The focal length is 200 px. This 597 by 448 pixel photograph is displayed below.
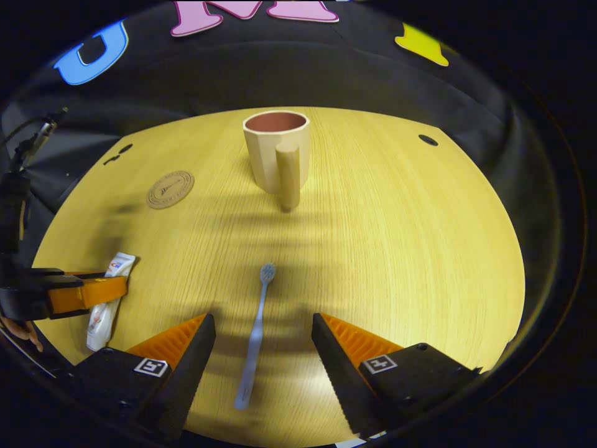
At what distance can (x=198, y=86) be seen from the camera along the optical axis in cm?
34.9

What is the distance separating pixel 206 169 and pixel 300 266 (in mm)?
240

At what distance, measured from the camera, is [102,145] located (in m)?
0.408

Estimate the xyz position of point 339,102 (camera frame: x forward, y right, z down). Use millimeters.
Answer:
(443, 132, -368)

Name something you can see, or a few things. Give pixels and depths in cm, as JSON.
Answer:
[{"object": "desktop", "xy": [395, 249], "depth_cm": 21.4}, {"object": "toothbrush", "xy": [255, 339], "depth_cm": 15.3}]

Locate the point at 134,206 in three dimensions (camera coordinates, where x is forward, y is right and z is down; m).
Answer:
(0.250, -0.269, -0.036)

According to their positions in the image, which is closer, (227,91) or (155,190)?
(155,190)

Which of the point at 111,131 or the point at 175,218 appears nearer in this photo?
the point at 175,218

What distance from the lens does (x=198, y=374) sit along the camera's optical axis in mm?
73

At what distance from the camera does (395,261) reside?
20.4cm

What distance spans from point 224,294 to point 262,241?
0.257ft

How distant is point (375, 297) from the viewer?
0.591 feet

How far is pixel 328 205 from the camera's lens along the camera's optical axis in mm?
252

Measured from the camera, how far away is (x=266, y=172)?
0.234m

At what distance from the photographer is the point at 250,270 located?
197mm

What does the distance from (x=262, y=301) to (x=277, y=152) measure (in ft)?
0.511

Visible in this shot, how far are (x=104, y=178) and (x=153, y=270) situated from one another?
0.393 m

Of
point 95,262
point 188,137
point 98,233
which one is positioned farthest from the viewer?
point 188,137
